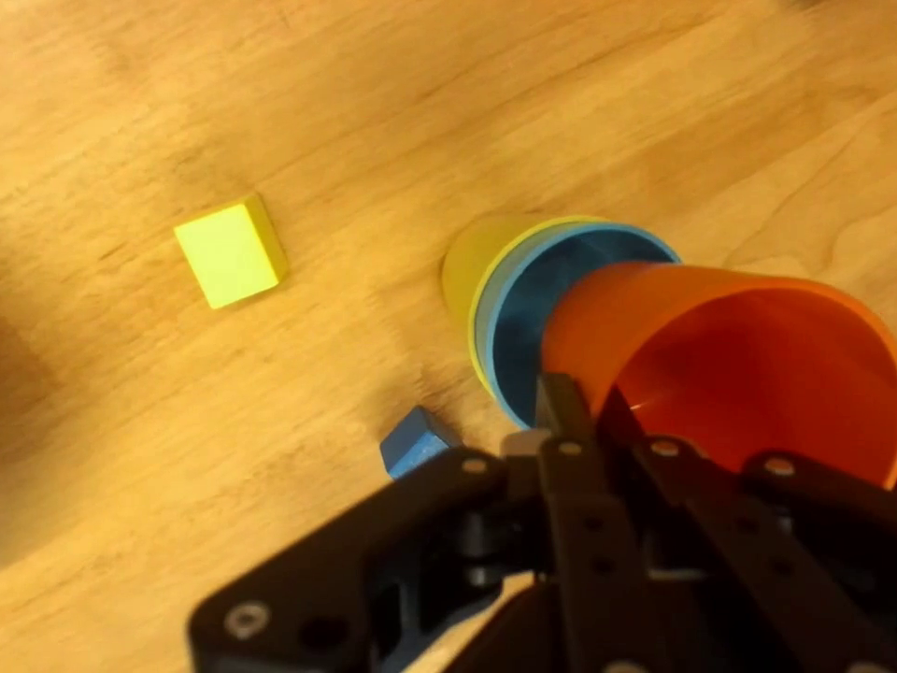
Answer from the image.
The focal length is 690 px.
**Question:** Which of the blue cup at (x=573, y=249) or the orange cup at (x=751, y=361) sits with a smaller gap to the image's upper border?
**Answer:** The blue cup

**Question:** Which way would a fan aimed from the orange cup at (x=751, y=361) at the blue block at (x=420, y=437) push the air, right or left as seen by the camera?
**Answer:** Left

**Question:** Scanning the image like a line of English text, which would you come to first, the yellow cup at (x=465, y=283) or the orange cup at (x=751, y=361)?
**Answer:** The yellow cup

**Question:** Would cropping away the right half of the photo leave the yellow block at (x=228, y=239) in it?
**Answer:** Yes

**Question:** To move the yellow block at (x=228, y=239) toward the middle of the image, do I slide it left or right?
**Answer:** Right

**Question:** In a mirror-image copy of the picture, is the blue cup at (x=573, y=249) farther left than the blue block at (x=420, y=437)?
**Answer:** Yes

